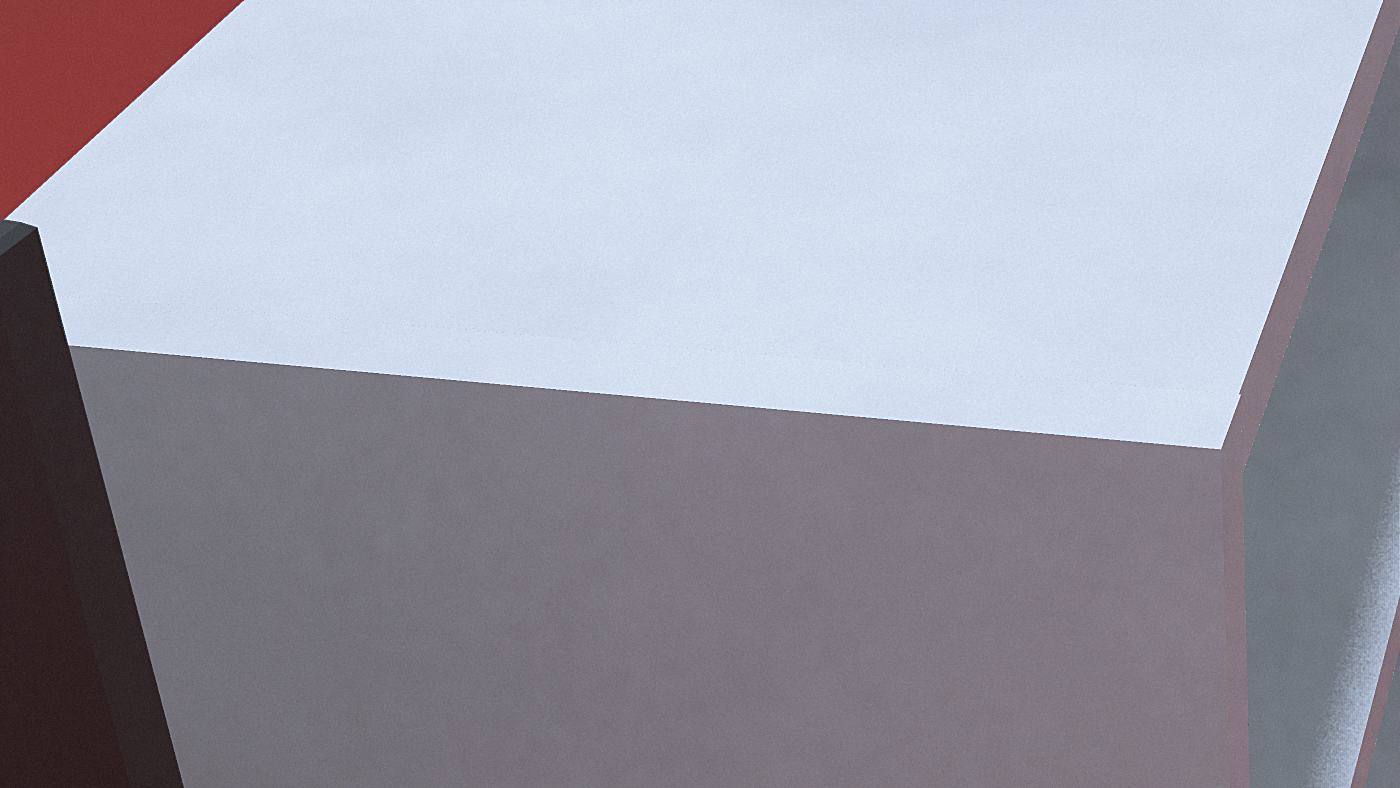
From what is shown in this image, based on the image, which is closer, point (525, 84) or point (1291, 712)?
point (525, 84)

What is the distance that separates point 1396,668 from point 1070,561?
475 mm

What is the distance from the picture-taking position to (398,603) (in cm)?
50.2

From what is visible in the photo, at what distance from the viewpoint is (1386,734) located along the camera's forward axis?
0.87 m

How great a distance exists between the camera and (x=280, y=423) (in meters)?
0.49

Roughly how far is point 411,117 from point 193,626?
10.6cm

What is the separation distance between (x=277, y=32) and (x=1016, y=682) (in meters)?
0.23

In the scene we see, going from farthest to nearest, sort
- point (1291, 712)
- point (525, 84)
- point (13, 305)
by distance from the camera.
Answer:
point (1291, 712) → point (525, 84) → point (13, 305)

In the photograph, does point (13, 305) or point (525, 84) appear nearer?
point (13, 305)

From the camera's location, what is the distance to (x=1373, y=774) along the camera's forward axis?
854mm

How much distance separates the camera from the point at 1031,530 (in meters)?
0.45

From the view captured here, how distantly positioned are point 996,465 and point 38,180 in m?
0.96

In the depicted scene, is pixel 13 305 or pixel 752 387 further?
pixel 752 387

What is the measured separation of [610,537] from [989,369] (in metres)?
0.07

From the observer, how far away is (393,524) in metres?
0.49

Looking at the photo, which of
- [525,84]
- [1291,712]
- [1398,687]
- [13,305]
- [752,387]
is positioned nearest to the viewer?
[13,305]

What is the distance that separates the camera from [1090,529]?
1.460ft

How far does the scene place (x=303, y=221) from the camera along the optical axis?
20.75 inches

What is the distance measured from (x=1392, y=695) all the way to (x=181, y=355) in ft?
1.65

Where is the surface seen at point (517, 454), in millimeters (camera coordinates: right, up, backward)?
(-29, -10, -476)

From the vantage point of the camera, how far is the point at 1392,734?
2.849ft

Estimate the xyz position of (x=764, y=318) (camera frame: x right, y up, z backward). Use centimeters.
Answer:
(1.0, 1.2, -47.8)

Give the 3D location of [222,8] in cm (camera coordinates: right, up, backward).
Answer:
(-23.9, 19.3, -147.9)
